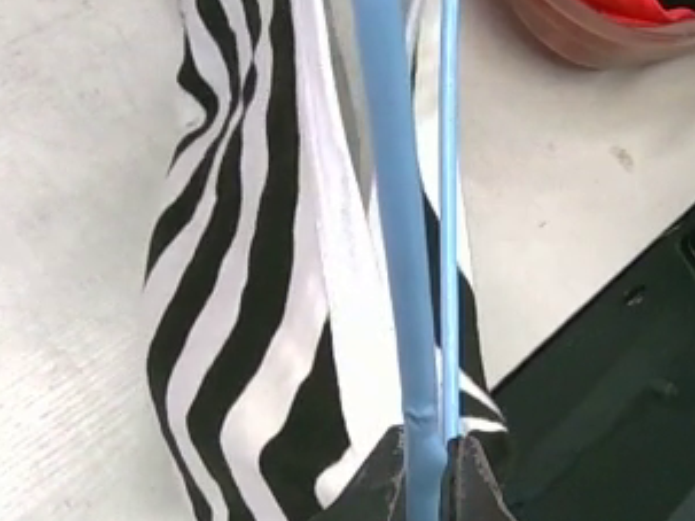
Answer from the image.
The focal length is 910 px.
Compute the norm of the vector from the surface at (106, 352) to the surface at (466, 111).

The distance is about 268 millimetres.

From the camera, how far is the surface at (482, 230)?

The depth is 562 millimetres.

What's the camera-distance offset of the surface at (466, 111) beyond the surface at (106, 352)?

Close to 106 millimetres.

